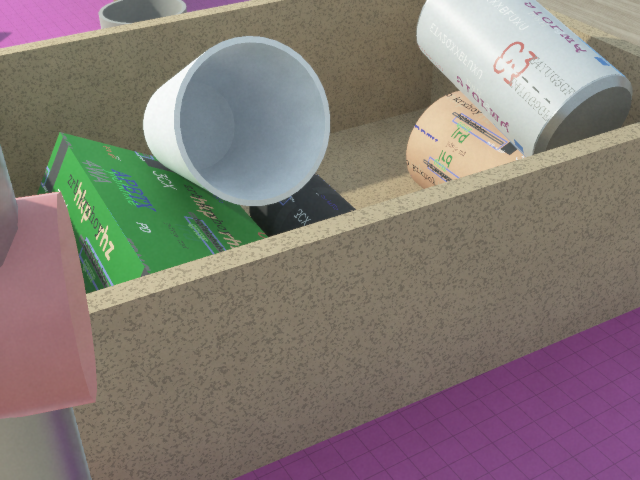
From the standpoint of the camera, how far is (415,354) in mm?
421

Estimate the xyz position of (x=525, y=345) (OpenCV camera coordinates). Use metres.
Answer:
(0.113, 0.058, 0.463)

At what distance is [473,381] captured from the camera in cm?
45.2

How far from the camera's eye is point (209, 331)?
1.144 ft

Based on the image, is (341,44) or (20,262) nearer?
(20,262)

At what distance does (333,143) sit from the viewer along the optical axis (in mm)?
676

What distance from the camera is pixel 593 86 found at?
431 mm

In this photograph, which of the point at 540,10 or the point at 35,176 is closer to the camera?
the point at 540,10

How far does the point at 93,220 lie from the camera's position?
418 millimetres

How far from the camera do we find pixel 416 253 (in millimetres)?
385

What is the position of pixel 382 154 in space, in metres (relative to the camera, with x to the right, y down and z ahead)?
(0.049, -0.067, 0.659)

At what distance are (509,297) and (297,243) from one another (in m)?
0.139

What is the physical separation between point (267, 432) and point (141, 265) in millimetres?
100

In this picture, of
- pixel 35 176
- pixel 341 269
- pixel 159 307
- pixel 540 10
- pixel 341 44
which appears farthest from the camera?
pixel 341 44

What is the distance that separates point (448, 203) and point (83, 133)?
12.25 inches

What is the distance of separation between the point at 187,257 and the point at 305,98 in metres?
0.109

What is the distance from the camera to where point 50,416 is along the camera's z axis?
0.232 meters
